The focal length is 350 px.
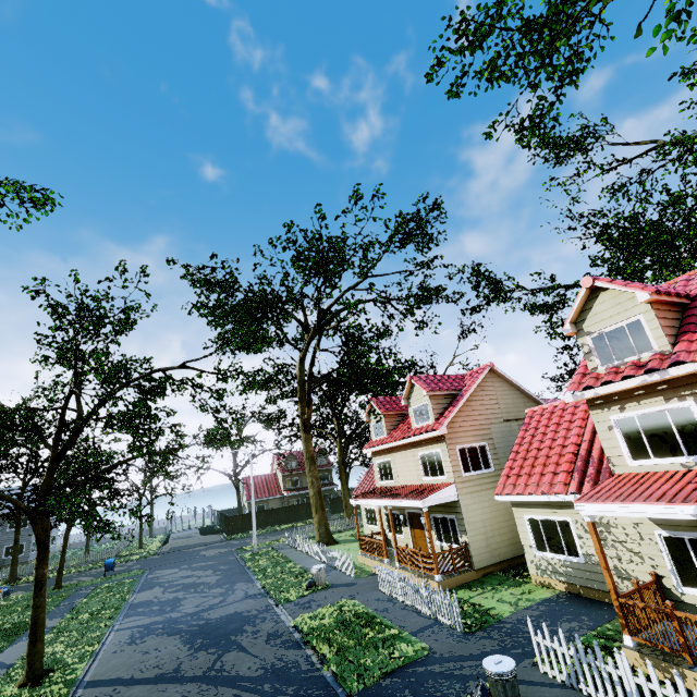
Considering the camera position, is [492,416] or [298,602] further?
[492,416]

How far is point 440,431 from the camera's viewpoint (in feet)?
54.0

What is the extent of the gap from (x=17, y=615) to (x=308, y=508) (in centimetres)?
3155

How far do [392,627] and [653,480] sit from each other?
927 centimetres

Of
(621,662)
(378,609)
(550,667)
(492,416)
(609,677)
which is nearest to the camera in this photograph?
(621,662)

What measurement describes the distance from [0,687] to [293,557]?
15.9 meters

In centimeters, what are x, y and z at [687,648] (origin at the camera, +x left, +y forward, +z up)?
(-697, 716, -616)

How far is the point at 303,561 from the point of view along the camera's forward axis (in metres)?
23.3

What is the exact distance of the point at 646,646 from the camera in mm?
7922

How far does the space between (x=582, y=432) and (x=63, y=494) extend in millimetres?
18802

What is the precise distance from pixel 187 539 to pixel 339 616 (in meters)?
41.5

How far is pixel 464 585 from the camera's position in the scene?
1440cm

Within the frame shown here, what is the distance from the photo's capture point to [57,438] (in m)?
13.7

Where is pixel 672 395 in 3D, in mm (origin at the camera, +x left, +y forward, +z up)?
(-8207, 8828, -1200)

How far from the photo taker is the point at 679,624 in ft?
23.9

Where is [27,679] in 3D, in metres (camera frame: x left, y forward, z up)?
(10.76, 11.70, -11.09)

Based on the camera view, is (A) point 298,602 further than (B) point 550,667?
Yes

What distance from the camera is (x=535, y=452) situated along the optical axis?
46.9 feet

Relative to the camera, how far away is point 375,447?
23.1 meters

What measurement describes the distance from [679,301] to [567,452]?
6.18 metres

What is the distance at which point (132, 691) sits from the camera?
10.5 metres

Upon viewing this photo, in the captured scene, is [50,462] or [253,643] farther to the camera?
[50,462]

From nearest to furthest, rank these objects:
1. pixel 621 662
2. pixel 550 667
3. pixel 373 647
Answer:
1. pixel 621 662
2. pixel 550 667
3. pixel 373 647
